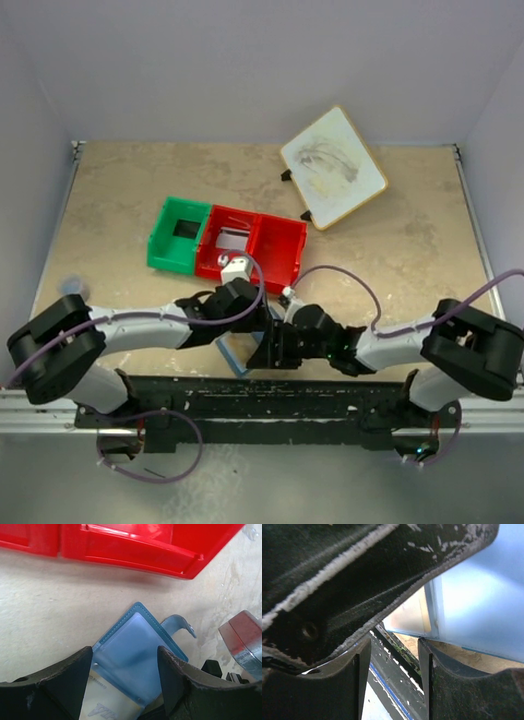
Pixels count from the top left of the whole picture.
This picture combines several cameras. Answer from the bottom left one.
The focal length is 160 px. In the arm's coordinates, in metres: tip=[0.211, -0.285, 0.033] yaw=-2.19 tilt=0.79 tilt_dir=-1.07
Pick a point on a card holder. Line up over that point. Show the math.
Card holder: pixel (131, 642)
Going straight down, the gripper lands at: (118, 645)
Offset right in the image ~ 0.013 m
Offset up in the image ~ 0.002 m
Image right, in the arm's axes = (cos(yaw), sin(yaw)) = (cos(-2.19), sin(-2.19)) = (-0.580, -0.814)
Image up, in the arm's axes = (-sin(yaw), cos(yaw)) = (0.814, -0.580)
Move = offset right * image right + offset up * image up = 0.013 * (-0.580, -0.814) + 0.002 * (0.814, -0.580) = (-0.006, -0.012) m
Target = tip + move = (0.211, -0.285) + (-0.006, -0.012) = (0.205, -0.297) m
Length of the move = sqrt((-0.006)**2 + (-0.012)**2) = 0.013 m
Lined up already (within 0.02 m)? 0.013 < 0.02, so yes
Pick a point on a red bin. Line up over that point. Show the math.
Red bin: pixel (135, 548)
Going straight down, the gripper lands at: (118, 645)
Offset right in the image ~ 0.000 m
Offset up in the image ~ 0.083 m
Image right, in the arm's axes = (cos(yaw), sin(yaw)) = (cos(-2.19), sin(-2.19)) = (-0.580, -0.814)
Image up, in the arm's axes = (-sin(yaw), cos(yaw)) = (0.814, -0.580)
Move = offset right * image right + offset up * image up = 0.000 * (-0.580, -0.814) + 0.083 * (0.814, -0.580) = (0.068, -0.048) m
Target = tip + move = (0.211, -0.285) + (0.068, -0.048) = (0.279, -0.333) m
Length of the move = sqrt(0.068**2 + (-0.048)**2) = 0.083 m
Lined up already (within 0.02 m)? 0.083 >= 0.02, so no
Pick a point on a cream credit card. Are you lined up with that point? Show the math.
Cream credit card: pixel (110, 701)
Going straight down, the gripper lands at: (118, 645)
Offset right in the image ~ -0.008 m
Offset up in the image ~ -0.065 m
Image right, in the arm's axes = (cos(yaw), sin(yaw)) = (cos(-2.19), sin(-2.19)) = (-0.580, -0.814)
Image up, in the arm's axes = (-sin(yaw), cos(yaw)) = (0.814, -0.580)
Move = offset right * image right + offset up * image up = -0.008 * (-0.580, -0.814) + (-0.065) * (0.814, -0.580) = (-0.048, 0.044) m
Target = tip + move = (0.211, -0.285) + (-0.048, 0.044) = (0.163, -0.241) m
Length of the move = sqrt((-0.048)**2 + 0.044**2) = 0.065 m
Lined up (within 0.02 m)? 0.065 >= 0.02, so no
